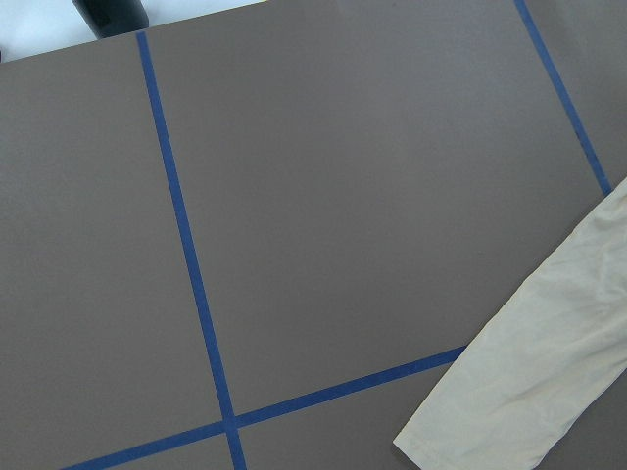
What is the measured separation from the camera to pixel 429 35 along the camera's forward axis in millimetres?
477

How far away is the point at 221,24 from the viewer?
1.556 ft

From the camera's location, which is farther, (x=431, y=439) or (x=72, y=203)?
(x=72, y=203)

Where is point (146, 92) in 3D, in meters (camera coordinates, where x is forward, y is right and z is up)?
(0.454, -0.167, 0.145)

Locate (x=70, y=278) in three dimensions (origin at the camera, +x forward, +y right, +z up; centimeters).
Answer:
(40.9, -21.9, -3.7)

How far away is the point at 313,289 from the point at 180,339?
0.406ft

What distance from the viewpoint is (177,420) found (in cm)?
38.3

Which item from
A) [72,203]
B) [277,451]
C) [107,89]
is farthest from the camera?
[107,89]

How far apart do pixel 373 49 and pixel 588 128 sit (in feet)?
0.757

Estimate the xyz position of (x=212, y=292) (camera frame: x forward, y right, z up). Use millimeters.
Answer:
(409, -91, -49)

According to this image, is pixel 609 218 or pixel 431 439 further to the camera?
pixel 609 218

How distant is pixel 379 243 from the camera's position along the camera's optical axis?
0.423 metres

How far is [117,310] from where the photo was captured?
1.322 ft

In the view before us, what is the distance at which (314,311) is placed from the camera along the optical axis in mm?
407

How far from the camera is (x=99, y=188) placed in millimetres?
429

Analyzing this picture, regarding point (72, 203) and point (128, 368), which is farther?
point (72, 203)

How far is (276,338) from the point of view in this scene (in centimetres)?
40.1

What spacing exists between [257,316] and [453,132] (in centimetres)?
26.1

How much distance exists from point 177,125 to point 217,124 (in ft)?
0.128

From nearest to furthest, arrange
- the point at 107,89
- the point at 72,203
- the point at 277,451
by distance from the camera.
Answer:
the point at 277,451, the point at 72,203, the point at 107,89

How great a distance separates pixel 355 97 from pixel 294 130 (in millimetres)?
71

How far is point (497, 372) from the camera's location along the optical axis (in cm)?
39.3

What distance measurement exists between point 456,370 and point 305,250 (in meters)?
0.169
